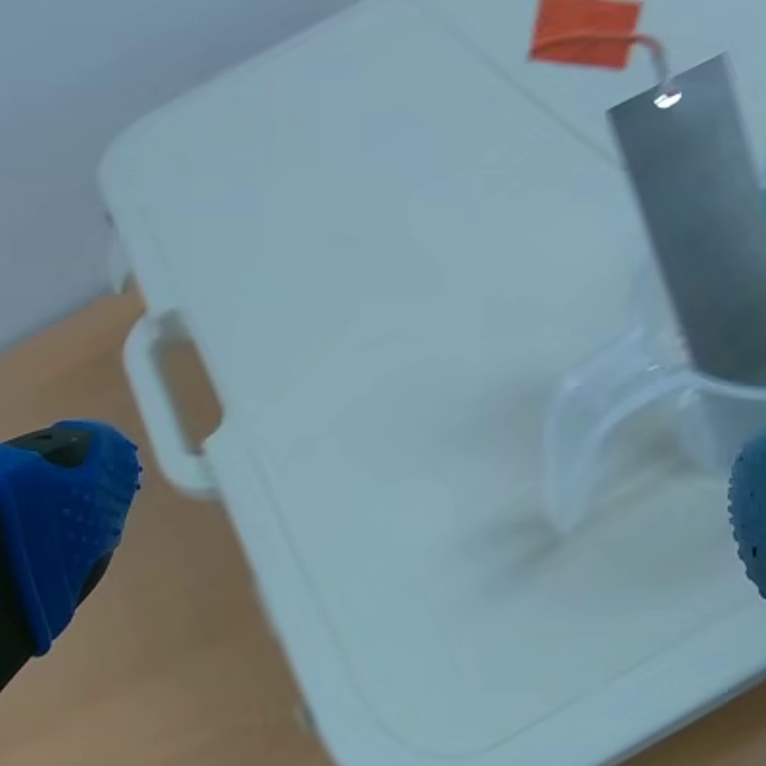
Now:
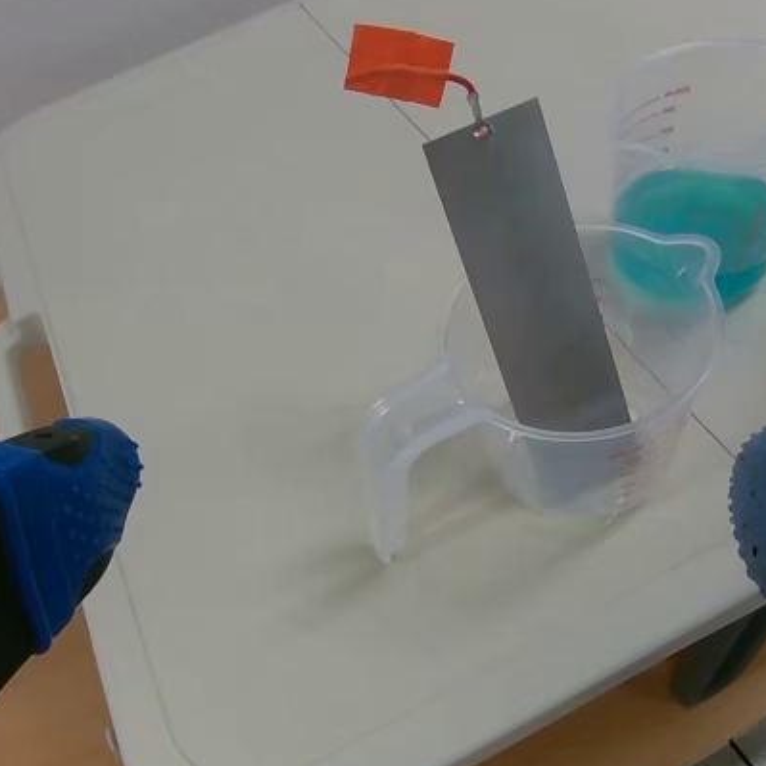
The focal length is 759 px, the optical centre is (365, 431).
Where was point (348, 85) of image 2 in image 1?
[532, 55]
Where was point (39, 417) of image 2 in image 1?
[188, 408]
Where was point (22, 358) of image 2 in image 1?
[165, 354]
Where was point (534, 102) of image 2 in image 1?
[720, 58]
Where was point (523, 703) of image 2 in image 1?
[725, 668]
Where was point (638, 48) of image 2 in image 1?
[764, 3]
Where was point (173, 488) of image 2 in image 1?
[337, 470]
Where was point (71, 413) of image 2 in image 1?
[225, 402]
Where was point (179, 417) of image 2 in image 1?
[333, 400]
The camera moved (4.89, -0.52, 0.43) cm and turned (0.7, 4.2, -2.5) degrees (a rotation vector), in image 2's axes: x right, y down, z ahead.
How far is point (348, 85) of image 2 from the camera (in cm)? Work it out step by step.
Same point in image 1: (532, 55)
Lens distortion: small
With the camera's turn undone = (532, 55) rotated by (-0.7, -4.2, 2.5) degrees = (489, 78)
Disparity in x = 489 - 348 = 141 px
Pixels from centre = 489 - 365 = 124 px
Depth = (focal length * move right - pixels from centre * move ahead) / disparity = (759 * 4.89 - 124 * 0.43) / 141 = (3711.51 - 53.32) / 141 = 3658.19 / 141 = 25.9 cm
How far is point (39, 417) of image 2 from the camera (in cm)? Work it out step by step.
Same point in image 1: (188, 408)
Lens distortion: small
With the camera's turn undone = (188, 408) rotated by (-0.7, -4.2, 2.5) degrees = (129, 408)
Disparity in x = 129 - 39 = 90 px
Pixels from centre = 129 - 365 = -236 px
Depth = (focal length * move right - pixels from centre * move ahead) / disparity = (759 * 4.89 - (-236) * 0.43) / 90 = (3711.51 - (-101.48)) / 90 = 3812.99 / 90 = 42.4 cm
